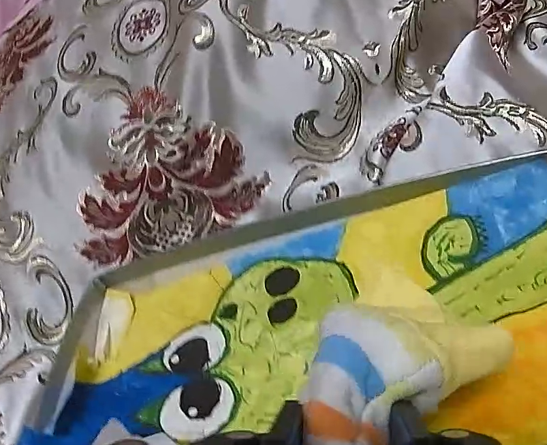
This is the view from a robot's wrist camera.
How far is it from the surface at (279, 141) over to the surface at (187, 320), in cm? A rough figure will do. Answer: 15 centimetres
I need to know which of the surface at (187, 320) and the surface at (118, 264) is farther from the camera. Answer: the surface at (118, 264)
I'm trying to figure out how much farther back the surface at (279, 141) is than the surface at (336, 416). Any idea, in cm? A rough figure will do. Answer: 27 centimetres
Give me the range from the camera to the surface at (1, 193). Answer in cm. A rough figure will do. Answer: 43 centimetres
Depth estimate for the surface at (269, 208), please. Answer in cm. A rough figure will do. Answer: 41 centimetres
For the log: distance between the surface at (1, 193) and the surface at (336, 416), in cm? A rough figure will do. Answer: 42 centimetres
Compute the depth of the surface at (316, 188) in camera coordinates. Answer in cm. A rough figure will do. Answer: 38 centimetres
